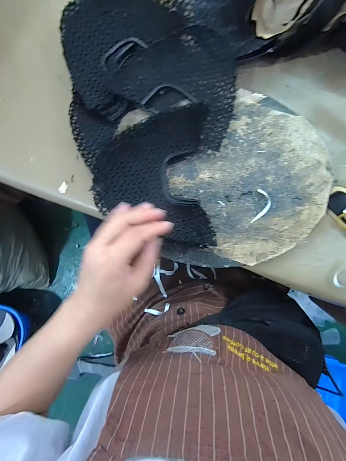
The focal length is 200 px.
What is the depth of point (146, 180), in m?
0.265
